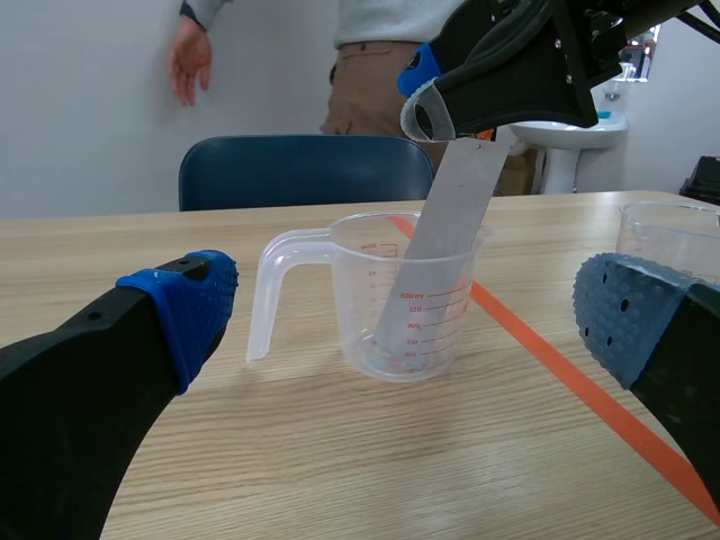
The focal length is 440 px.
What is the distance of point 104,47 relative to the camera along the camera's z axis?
0.87 metres

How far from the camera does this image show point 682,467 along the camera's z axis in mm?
215

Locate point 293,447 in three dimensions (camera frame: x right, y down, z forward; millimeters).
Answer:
(-35, 85, 221)

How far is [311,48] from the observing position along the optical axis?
1078 mm

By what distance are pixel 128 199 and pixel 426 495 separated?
3.257ft

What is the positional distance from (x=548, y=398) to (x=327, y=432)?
13.1 centimetres

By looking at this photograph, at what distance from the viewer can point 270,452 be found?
21.7 centimetres

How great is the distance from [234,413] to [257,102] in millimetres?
972

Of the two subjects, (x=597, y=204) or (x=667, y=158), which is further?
(x=667, y=158)

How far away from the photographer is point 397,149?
0.78 m

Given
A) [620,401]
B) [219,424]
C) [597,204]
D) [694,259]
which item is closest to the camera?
[219,424]

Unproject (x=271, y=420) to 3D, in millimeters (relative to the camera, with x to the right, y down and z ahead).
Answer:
(-50, 77, 238)

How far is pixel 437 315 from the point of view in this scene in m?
0.24

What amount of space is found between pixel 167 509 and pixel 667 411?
7.45 inches

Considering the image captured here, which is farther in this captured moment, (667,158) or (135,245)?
(667,158)

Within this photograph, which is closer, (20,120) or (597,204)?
(597,204)

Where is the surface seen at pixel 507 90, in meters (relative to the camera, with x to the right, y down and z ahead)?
(0.053, -0.070, 0.163)

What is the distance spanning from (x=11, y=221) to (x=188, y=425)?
485 mm

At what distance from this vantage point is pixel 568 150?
88.13 inches

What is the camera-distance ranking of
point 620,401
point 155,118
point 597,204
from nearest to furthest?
point 620,401 < point 597,204 < point 155,118

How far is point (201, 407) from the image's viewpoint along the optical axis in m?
0.24

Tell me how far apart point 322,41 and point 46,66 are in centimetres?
59.0

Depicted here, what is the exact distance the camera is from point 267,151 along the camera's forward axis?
0.73 m
